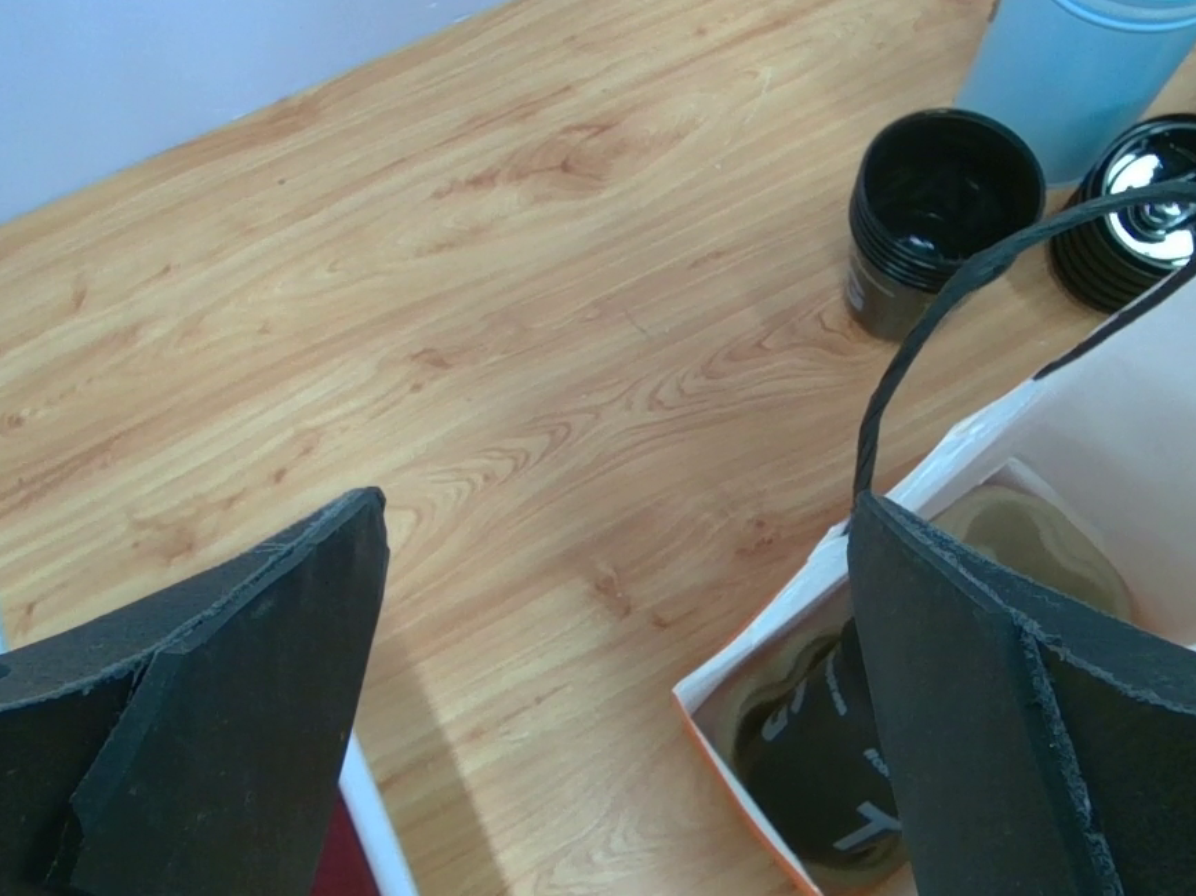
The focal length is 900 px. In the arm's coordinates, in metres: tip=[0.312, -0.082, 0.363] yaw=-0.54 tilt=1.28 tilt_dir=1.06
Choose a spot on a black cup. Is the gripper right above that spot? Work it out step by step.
Black cup: pixel (947, 190)
Spot straight below the gripper: (676, 706)
Gap right in the image ≈ 0.156 m
Gap up in the image ≈ 0.265 m
Image right, in the arm's axes = (cos(yaw), sin(yaw)) = (cos(-0.54), sin(-0.54)) = (0.858, -0.514)
Image up, in the arm's axes = (-sin(yaw), cos(yaw)) = (0.514, 0.858)
Move = gap right · image right + gap up · image up = 0.156 · (0.858, -0.514) + 0.265 · (0.514, 0.858) = (0.270, 0.147) m
Target = tip + move = (0.312, -0.082) + (0.270, 0.147) = (0.582, 0.065) m
Length of the move = √(0.270² + 0.147²) = 0.307 m
Lined up (within 0.02 m)? 0.307 ≥ 0.02, so no
